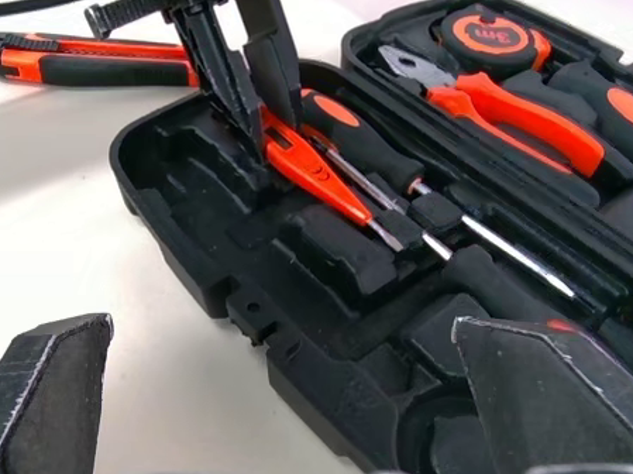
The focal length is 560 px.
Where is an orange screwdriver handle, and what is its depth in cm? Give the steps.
Position in the image: (292, 155)
Opposite edges: (298, 185), (323, 160)
Span in the image = sqrt((323 - 298)^2 + (185 - 160)^2) = 35 px
True span ≈ 1.7 cm
Distance from the camera = focal length * true span / span in the image = 560 * 1.7 / 35 = 27.2 cm
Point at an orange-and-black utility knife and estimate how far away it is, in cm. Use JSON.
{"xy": [35, 58], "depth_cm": 32.2}
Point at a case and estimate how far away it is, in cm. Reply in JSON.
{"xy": [353, 318], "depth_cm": 23.3}
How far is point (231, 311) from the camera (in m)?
0.210
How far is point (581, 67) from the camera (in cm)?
31.2
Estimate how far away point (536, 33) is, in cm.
33.1
